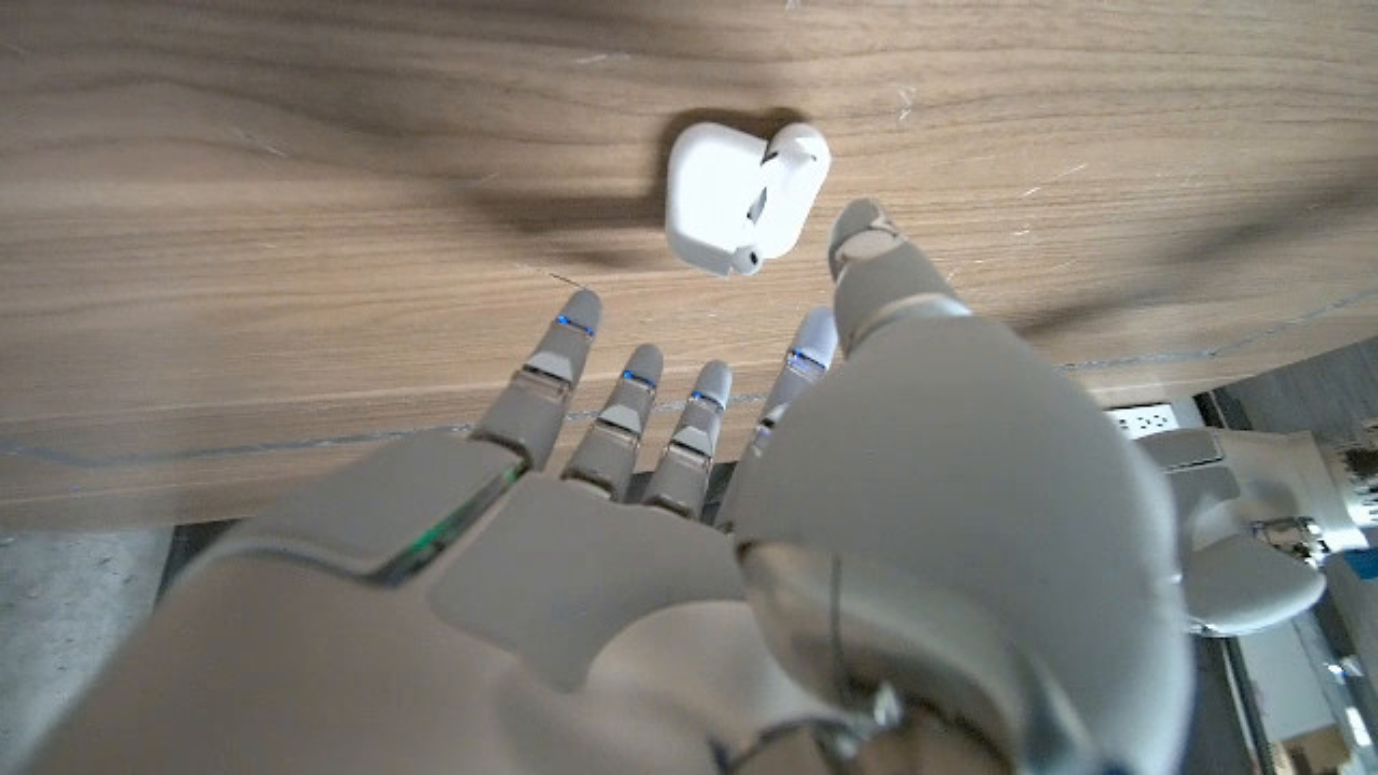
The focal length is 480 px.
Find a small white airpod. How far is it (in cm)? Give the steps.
Location: (743, 186)
Edge pixels: (668, 199), (814, 199)
Apparent size = 814 − 668 = 146 px
True size ≈ 5.3 cm
Depth = focal length × true size ÷ apparent size = 480 × 5.3 ÷ 146 = 17.4 cm
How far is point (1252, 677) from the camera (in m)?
0.79
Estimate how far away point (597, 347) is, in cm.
29.9
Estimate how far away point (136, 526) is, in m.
0.52
